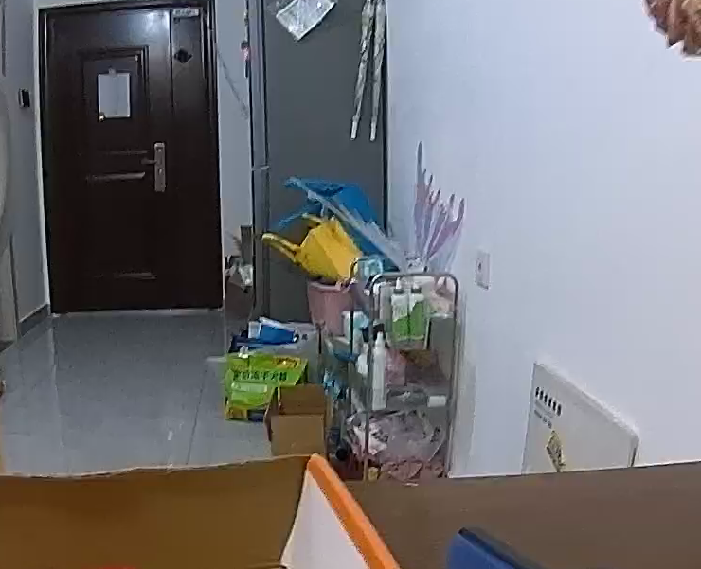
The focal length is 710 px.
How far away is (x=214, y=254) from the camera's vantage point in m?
4.507

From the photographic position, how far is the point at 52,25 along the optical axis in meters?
4.183

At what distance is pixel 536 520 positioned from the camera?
0.437 metres

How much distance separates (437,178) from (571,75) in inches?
38.08

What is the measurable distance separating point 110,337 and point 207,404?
1.323 meters

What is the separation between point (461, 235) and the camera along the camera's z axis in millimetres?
1980

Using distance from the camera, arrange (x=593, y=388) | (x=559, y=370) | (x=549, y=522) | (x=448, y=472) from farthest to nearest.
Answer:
(x=448, y=472) > (x=559, y=370) > (x=593, y=388) > (x=549, y=522)

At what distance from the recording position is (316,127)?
2.909m

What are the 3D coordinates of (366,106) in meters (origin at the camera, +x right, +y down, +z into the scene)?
(0.082, -0.750, 2.919)

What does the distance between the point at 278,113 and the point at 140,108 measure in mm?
1837

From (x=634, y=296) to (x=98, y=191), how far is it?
393.5cm

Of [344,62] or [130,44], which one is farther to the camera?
[130,44]

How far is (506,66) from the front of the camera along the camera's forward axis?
1.582 metres

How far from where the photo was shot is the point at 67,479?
32.3cm

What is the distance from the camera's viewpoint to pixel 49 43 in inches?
165.44

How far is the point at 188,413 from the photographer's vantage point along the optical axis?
112.85 inches

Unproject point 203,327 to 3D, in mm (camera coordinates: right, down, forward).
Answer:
(-914, 263, 4321)

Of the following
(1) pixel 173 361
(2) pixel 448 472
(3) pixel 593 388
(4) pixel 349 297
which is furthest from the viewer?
(1) pixel 173 361

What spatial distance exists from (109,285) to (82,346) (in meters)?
0.734

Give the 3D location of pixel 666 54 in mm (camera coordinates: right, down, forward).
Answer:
(478, -346, 935)

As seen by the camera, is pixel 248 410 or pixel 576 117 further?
pixel 248 410

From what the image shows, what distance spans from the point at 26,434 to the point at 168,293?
2.033m

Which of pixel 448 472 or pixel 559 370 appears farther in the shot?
pixel 448 472
